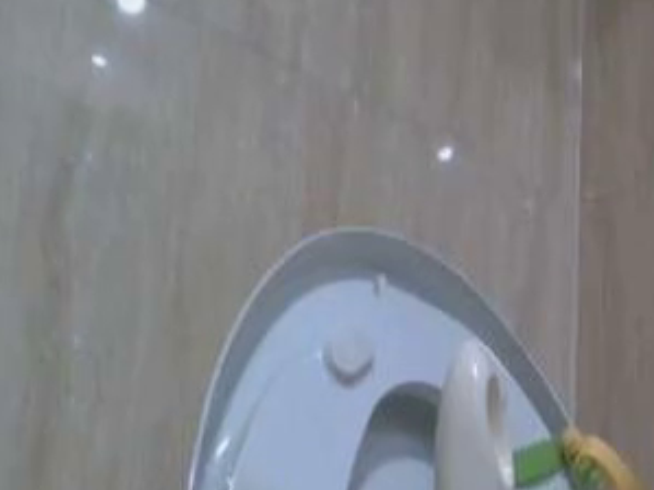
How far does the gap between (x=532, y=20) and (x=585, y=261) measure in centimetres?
29.7

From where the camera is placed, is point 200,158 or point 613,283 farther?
point 613,283

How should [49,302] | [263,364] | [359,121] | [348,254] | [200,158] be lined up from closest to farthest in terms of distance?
[263,364], [348,254], [49,302], [200,158], [359,121]

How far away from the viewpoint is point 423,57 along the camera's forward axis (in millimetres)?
993

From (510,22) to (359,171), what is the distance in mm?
358

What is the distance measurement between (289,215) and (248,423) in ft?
1.282

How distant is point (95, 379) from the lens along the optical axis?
72.1cm

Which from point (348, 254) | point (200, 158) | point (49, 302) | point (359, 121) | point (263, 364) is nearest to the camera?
point (263, 364)

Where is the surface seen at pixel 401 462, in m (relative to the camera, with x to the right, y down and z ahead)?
(0.059, 0.130, 0.556)

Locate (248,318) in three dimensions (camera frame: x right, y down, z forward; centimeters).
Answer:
(-5.2, 3.8, 49.8)

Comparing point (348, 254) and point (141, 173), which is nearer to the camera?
point (348, 254)

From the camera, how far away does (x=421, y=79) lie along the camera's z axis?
985mm

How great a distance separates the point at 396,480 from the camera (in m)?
0.549

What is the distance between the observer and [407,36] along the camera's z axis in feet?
3.239

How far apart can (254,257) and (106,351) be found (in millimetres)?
175

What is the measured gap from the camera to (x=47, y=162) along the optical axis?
73.3 centimetres

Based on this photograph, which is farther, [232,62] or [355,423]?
[232,62]

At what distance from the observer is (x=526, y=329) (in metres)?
0.996

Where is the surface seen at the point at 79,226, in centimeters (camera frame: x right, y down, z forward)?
(-23.4, -1.1, 74.3)

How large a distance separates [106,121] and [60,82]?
0.155ft

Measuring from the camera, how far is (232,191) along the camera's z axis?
2.685 feet

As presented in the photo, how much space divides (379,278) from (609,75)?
675 millimetres

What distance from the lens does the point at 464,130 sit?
39.59 inches
